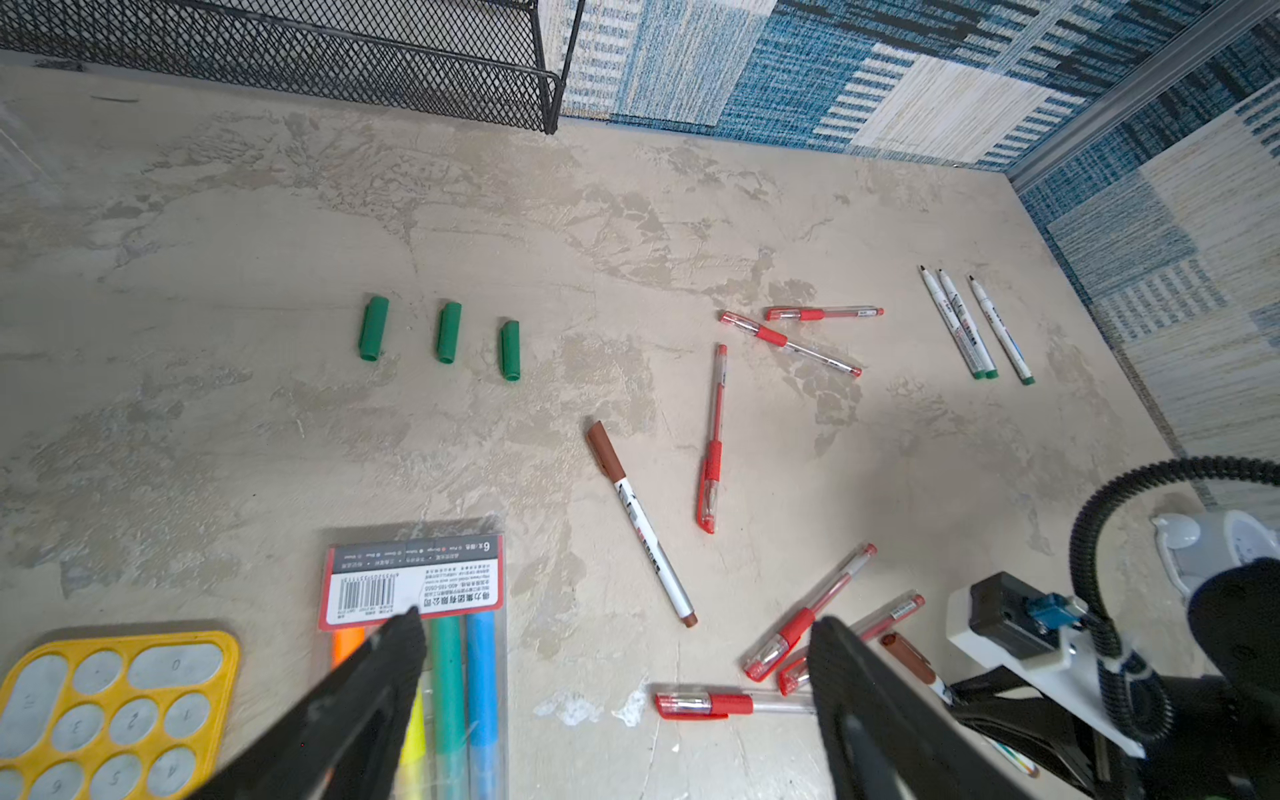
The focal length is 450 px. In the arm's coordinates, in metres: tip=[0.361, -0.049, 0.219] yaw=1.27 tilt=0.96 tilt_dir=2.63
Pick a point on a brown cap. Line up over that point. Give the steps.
Brown cap: at (597, 437)
Spot straight below the gripper: (521, 632)
Gap right in the picture ≈ 0.041 m
Gap up in the picture ≈ 0.115 m
Picture right, in the arm's axes = (cos(yaw), sin(yaw)) = (cos(1.27), sin(1.27)) = (0.296, 0.955)
Picture up, in the arm's axes = (-sin(yaw), cos(yaw)) = (-0.955, 0.296)
Move = gap right × picture right + gap up × picture up = 0.041 × (0.296, 0.955) + 0.115 × (-0.955, 0.296) = (-0.098, 0.073) m
Target = tip + move = (0.361, -0.049) + (-0.098, 0.073) = (0.263, 0.024) m
Length of the move = √((-0.098)² + 0.073²) = 0.122 m
Lined up already (within 0.02 m)? 0.122 ≥ 0.02, so no
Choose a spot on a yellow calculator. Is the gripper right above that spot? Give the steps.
Yellow calculator: at (113, 718)
Spot straight below the gripper: (521, 632)
Gap right in the picture ≈ -0.176 m
Gap up in the picture ≈ -0.031 m
Picture right, in the arm's axes = (cos(yaw), sin(yaw)) = (cos(1.27), sin(1.27)) = (0.296, 0.955)
Picture up, in the arm's axes = (-sin(yaw), cos(yaw)) = (-0.955, 0.296)
Move = gap right × picture right + gap up × picture up = -0.176 × (0.296, 0.955) + (-0.031) × (-0.955, 0.296) = (-0.022, -0.177) m
Target = tip + move = (0.361, -0.049) + (-0.022, -0.177) = (0.339, -0.226) m
Length of the move = √((-0.022)² + (-0.177)²) = 0.178 m
Lined up (within 0.02 m)? 0.178 ≥ 0.02, so no
